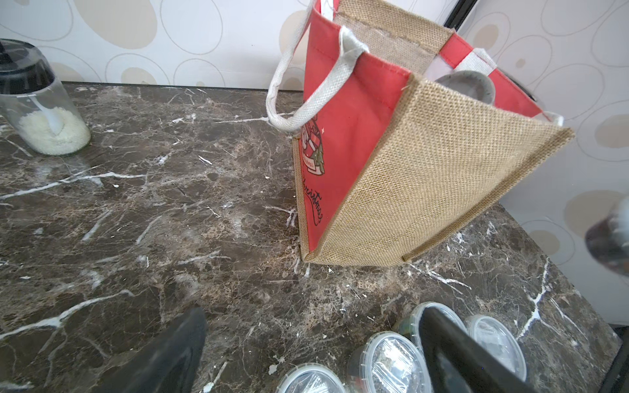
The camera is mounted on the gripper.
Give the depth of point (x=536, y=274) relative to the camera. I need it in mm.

Around 434 millimeters.

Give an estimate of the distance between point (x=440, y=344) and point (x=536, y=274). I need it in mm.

The distance is about 540 millimeters.

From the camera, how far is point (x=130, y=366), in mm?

Depth: 65 millimeters.

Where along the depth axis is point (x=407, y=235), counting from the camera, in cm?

I'd estimate 26.6 centimeters.

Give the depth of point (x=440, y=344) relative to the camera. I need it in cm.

About 8.1 centimeters from the camera.

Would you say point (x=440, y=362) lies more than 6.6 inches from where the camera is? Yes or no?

no

